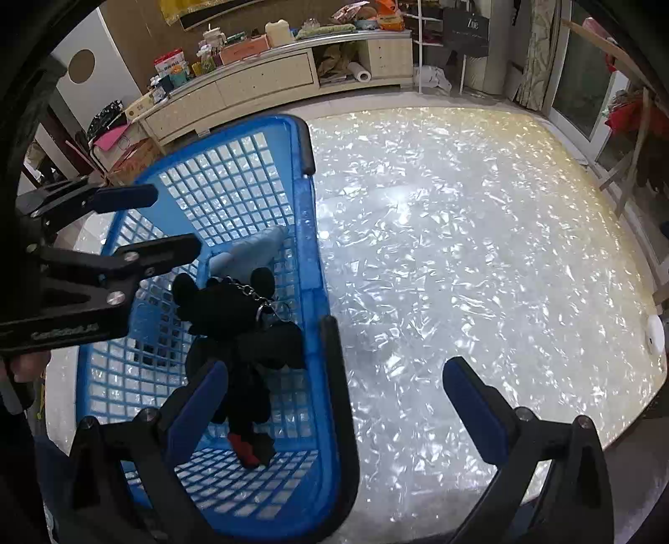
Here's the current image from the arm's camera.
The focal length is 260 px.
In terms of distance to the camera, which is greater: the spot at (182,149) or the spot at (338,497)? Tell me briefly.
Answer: That's the spot at (182,149).
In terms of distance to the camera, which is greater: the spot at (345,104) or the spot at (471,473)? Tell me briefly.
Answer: That's the spot at (345,104).
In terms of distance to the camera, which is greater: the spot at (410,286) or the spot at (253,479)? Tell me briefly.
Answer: That's the spot at (410,286).
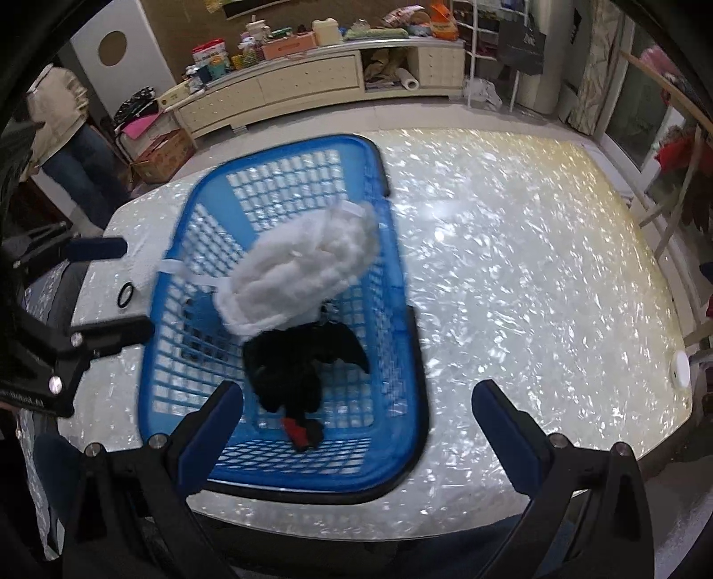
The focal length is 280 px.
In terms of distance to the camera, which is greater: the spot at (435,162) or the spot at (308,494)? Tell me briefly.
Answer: That's the spot at (435,162).
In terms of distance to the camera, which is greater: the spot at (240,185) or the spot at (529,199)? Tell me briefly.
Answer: That's the spot at (529,199).
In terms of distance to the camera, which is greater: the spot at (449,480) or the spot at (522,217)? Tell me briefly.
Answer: That's the spot at (522,217).
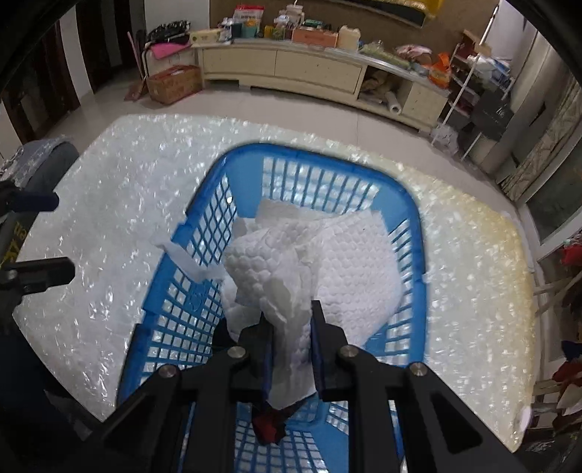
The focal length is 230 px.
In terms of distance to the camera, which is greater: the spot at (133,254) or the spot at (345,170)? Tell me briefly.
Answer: That's the spot at (133,254).
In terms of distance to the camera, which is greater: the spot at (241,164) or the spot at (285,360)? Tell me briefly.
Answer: That's the spot at (241,164).
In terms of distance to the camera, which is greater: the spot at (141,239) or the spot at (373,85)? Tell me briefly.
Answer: That's the spot at (373,85).
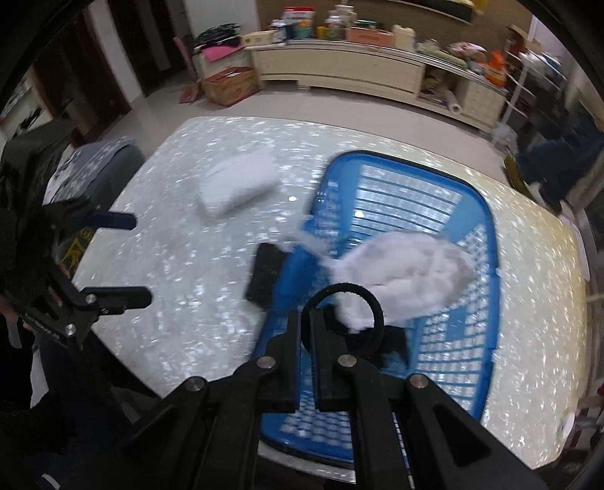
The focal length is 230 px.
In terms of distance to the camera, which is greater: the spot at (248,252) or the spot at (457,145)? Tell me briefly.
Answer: That's the spot at (457,145).
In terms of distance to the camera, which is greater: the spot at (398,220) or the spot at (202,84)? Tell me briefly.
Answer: That's the spot at (202,84).
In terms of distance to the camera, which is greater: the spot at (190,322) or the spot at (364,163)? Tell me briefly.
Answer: That's the spot at (190,322).
